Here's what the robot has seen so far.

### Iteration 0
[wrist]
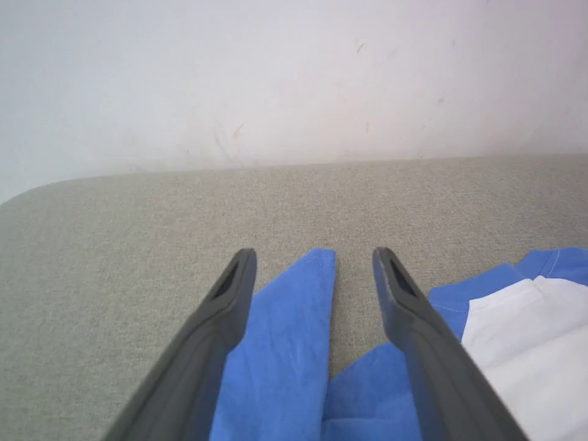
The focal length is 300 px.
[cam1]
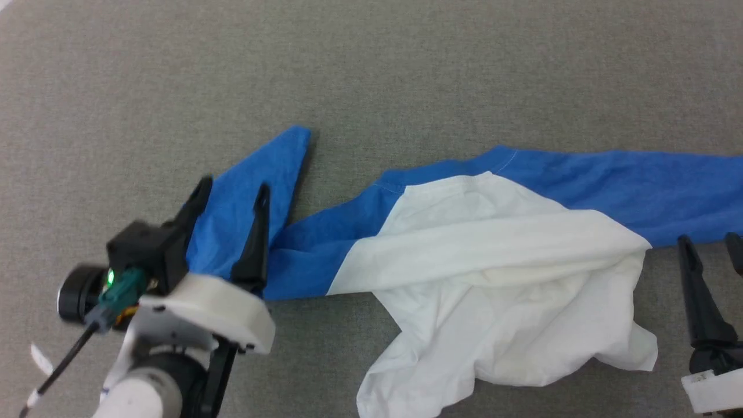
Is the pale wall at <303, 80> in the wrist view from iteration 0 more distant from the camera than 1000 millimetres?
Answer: No
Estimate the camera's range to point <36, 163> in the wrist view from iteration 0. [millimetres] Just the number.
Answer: 559

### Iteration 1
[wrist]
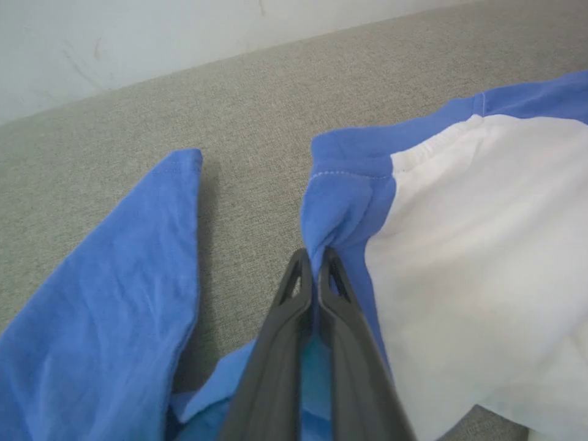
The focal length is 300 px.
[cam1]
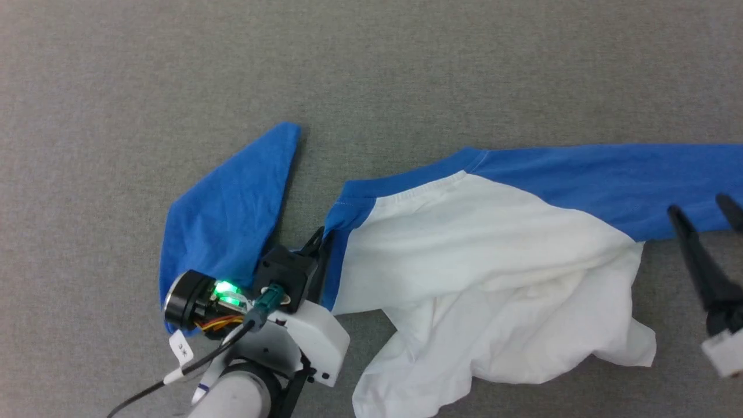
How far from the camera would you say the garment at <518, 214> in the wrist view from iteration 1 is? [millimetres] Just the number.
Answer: 155
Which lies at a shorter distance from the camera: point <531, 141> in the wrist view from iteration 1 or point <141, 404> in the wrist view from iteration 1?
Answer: point <141, 404> in the wrist view from iteration 1
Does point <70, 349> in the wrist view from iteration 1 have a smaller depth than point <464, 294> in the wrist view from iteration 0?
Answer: Yes
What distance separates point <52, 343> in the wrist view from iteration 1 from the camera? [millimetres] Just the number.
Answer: 165
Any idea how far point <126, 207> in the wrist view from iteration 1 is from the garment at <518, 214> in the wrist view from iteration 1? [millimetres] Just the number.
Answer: 227
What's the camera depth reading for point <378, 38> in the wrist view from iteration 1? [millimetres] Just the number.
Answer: 326
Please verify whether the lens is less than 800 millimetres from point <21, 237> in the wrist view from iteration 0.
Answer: Yes
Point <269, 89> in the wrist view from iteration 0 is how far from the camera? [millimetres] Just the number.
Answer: 482
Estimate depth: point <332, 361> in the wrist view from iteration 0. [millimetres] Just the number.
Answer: 230
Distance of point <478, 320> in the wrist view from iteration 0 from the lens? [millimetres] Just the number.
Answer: 239
